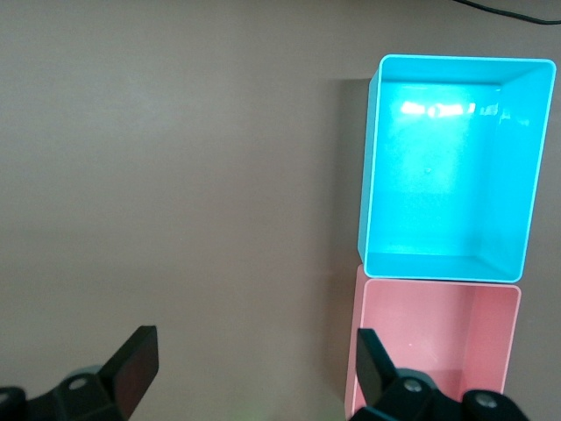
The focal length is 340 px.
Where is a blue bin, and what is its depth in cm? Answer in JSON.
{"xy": [457, 124], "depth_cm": 57.4}
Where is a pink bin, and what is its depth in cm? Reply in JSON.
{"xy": [449, 331], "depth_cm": 63.1}
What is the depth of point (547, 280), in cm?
61.1
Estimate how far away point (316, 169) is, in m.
0.589
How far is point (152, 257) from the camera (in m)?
0.620
